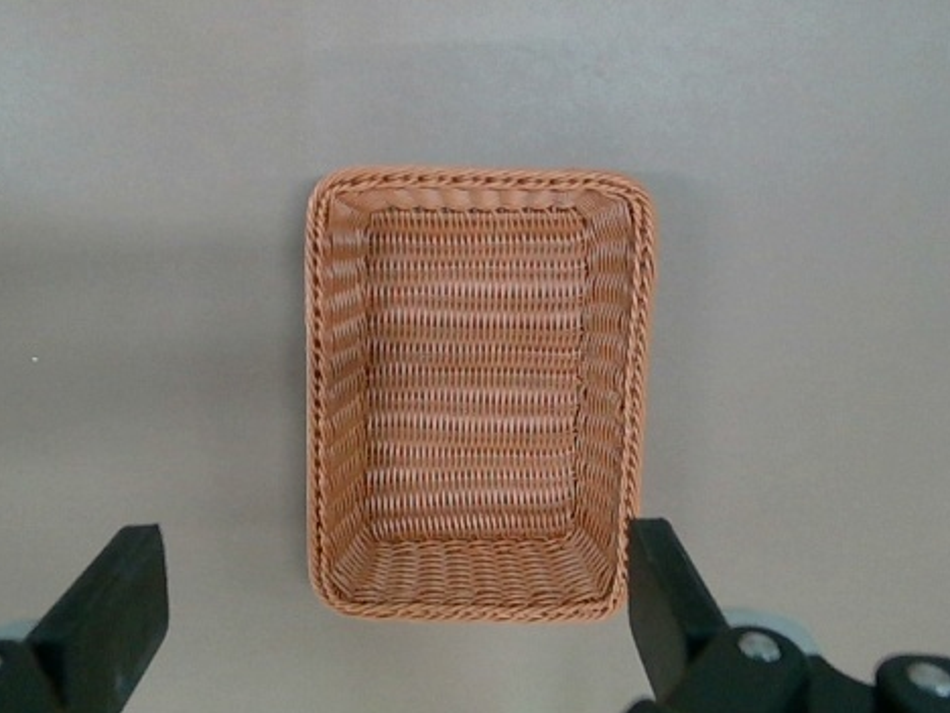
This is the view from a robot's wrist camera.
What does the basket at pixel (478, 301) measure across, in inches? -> ~9.4 inches
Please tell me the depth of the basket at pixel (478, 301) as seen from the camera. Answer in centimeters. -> ~60.7 centimeters
